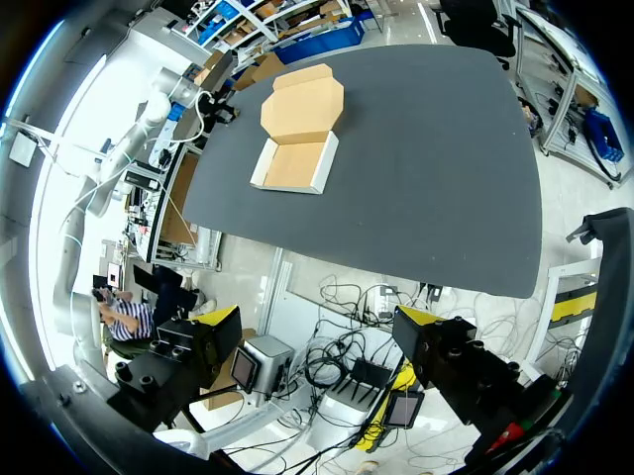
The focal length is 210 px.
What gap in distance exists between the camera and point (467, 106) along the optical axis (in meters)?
0.30

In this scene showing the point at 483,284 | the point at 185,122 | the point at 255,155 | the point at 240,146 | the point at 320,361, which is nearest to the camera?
the point at 483,284

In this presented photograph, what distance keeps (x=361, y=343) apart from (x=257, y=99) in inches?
48.49

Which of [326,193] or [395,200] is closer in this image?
[395,200]

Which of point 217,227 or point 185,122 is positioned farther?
point 185,122

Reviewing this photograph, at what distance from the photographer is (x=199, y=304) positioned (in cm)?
173.6

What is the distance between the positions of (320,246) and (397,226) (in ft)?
0.51

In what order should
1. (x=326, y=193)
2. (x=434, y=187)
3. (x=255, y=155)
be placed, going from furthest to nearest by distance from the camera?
(x=255, y=155), (x=326, y=193), (x=434, y=187)

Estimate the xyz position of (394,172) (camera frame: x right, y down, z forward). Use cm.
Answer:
(14.4, -12.4, 36.6)

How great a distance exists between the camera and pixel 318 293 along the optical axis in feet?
3.96

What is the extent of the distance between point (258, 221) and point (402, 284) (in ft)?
2.58

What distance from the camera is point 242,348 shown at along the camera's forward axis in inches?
40.08

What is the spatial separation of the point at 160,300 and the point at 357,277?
159.7 centimetres

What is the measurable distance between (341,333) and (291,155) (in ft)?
2.98

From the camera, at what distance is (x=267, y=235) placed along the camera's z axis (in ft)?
1.61

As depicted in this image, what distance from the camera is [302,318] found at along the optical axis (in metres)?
1.15

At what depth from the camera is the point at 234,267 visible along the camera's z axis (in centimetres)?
164.0

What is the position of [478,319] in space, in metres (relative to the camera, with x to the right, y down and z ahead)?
(0.788, 0.401, 0.748)

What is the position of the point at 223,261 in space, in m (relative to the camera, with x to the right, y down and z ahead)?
(-0.859, 0.214, 1.728)

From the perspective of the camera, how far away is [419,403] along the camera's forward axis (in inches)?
29.14

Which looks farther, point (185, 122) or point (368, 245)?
point (185, 122)

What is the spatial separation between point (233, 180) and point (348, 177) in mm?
403

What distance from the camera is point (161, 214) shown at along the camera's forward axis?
1195 millimetres
